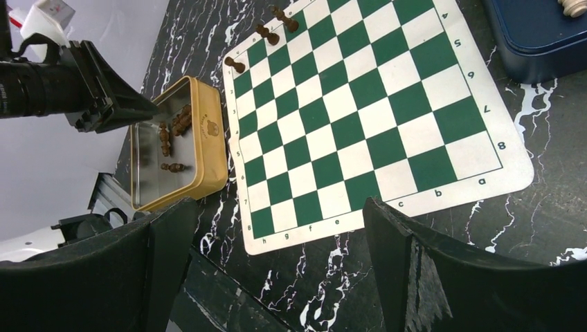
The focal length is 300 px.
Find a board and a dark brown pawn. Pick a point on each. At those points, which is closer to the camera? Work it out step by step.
Board: at (369, 117), depth ≈ 33.7 cm
Dark brown pawn: at (262, 30), depth ≈ 42.0 cm
Comparison: 33.7 < 42.0
Closer to the camera: board
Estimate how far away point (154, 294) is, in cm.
10.3
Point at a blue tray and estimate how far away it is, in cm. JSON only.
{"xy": [540, 37], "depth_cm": 25.5}
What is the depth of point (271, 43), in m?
0.44
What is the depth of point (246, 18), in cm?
49.7
